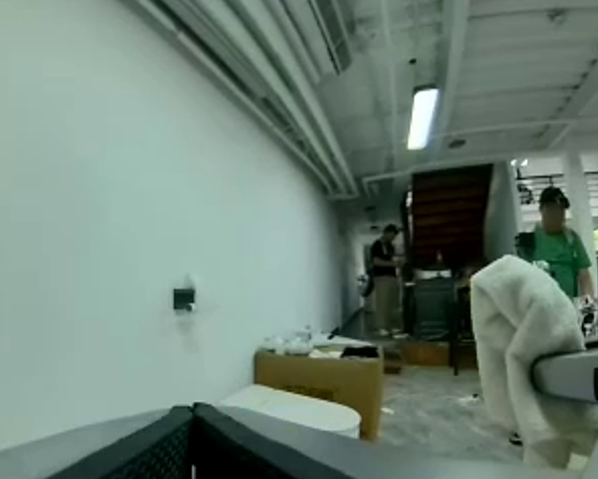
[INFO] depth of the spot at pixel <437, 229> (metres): 5.39
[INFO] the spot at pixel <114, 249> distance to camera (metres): 0.98
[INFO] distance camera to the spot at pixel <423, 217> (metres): 5.44
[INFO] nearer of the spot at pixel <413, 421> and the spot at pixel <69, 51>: spot at pixel <69, 51>
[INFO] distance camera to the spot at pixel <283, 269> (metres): 2.79
